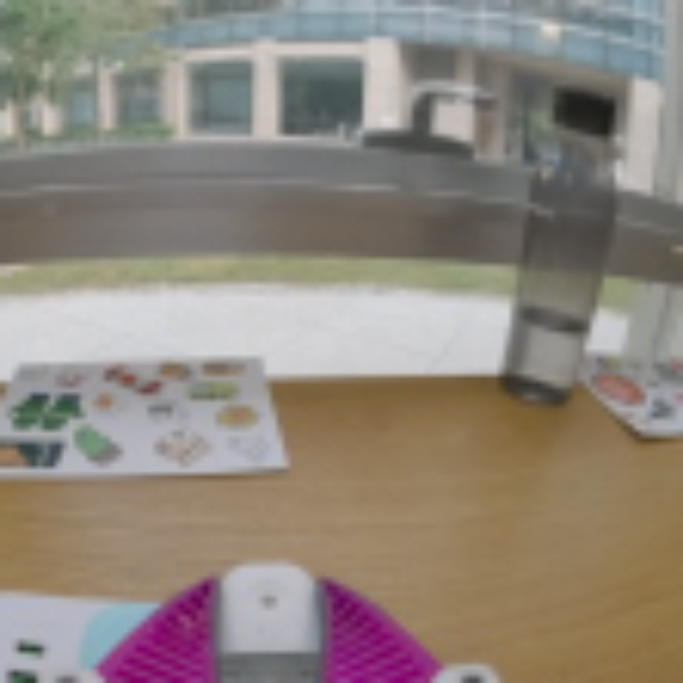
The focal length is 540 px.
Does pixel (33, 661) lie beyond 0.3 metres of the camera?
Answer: no
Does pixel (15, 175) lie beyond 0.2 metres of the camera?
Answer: yes
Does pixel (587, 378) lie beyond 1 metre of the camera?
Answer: no
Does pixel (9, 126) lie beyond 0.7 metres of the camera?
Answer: no
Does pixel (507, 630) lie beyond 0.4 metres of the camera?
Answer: no
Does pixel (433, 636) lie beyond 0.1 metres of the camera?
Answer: yes
